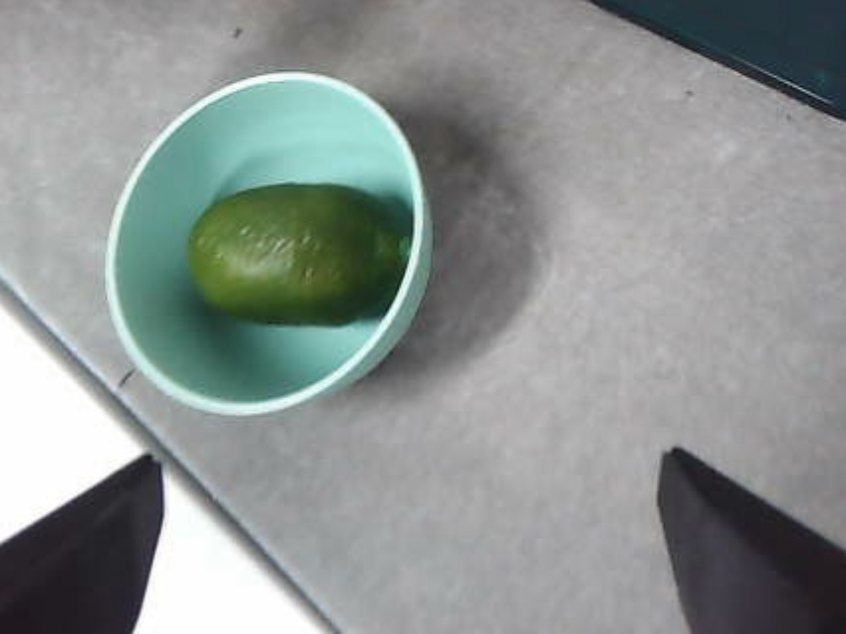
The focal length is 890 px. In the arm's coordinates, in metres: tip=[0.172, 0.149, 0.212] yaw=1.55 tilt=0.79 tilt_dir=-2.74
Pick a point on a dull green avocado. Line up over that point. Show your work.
Dull green avocado: pixel (286, 253)
Where the gripper would land: (632, 537)
Error right in the image ≈ -0.100 m
Error up in the image ≈ 0.090 m
Image right, in the arm's axes = (cos(yaw), sin(yaw)) = (cos(1.55), sin(1.55)) = (0.021, 1.000)
Image up, in the arm's axes = (-sin(yaw), cos(yaw)) = (-1.000, 0.021)
Move = error right × image right + error up × image up = -0.100 × (0.021, 1.000) + 0.090 × (-1.000, 0.021) = (-0.092, -0.098) m
Goal = tip + move = (0.172, 0.149) + (-0.092, -0.098) = (0.080, 0.051) m
Distance to move = √((-0.092)² + (-0.098)²) = 0.134 m
Lined up before the move (within 0.02 m)? 0.134 ≥ 0.02, so no
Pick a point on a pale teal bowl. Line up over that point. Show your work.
Pale teal bowl: pixel (282, 128)
Where the gripper would land: (632, 537)
Error right in the image ≈ -0.114 m
Error up in the image ≈ 0.149 m
Image right, in the arm's axes = (cos(yaw), sin(yaw)) = (cos(1.55), sin(1.55)) = (0.021, 1.000)
Image up, in the arm's axes = (-sin(yaw), cos(yaw)) = (-1.000, 0.021)
Move = error right × image right + error up × image up = -0.114 × (0.021, 1.000) + 0.149 × (-1.000, 0.021) = (-0.151, -0.111) m
Goal = tip + move = (0.172, 0.149) + (-0.151, -0.111) = (0.021, 0.038) m
Distance to move = √((-0.151)² + (-0.111)²) = 0.187 m
Lined up before the move (within 0.02 m)? 0.187 ≥ 0.02, so no
